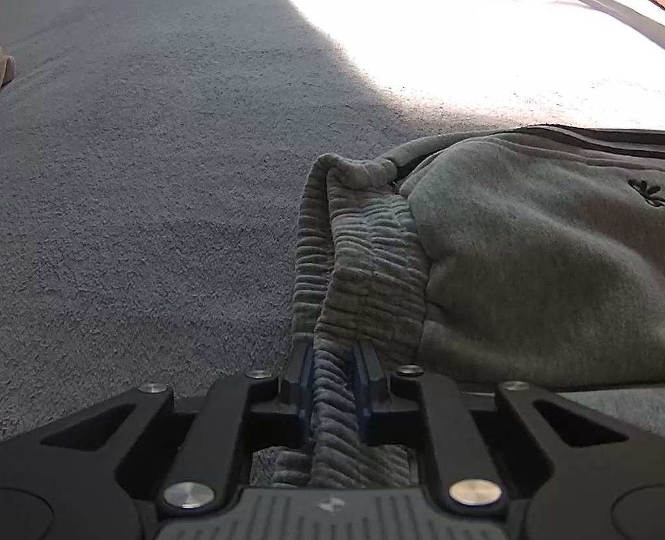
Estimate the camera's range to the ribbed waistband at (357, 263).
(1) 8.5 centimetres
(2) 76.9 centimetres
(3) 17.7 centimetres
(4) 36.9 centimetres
3
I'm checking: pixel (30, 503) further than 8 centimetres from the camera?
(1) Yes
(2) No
2
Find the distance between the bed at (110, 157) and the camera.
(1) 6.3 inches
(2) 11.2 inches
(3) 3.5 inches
2
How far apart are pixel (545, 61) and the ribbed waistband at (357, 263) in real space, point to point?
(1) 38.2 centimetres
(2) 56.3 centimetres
1
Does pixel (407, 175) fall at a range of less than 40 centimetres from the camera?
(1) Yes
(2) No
1
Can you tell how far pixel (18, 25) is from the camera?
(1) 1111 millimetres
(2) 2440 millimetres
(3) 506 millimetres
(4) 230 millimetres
3
